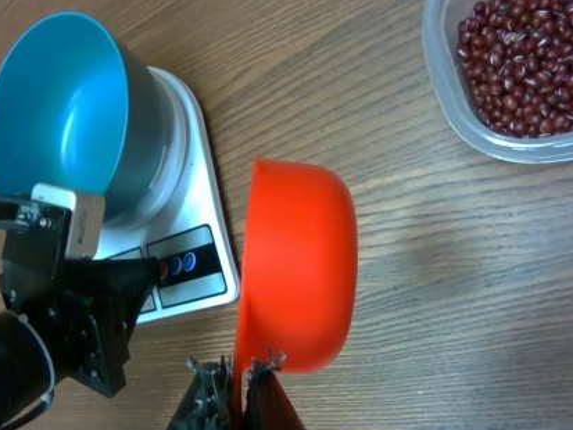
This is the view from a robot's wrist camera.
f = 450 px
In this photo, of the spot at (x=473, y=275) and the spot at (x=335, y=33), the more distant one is the spot at (x=335, y=33).
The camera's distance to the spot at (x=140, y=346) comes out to 39.4 cm.
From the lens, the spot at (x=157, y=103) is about 32.4 cm away.
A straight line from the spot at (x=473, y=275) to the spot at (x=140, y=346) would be 28.1 cm long.
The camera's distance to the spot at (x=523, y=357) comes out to 27.0 cm.
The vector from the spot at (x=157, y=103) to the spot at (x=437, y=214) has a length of 20.9 cm.
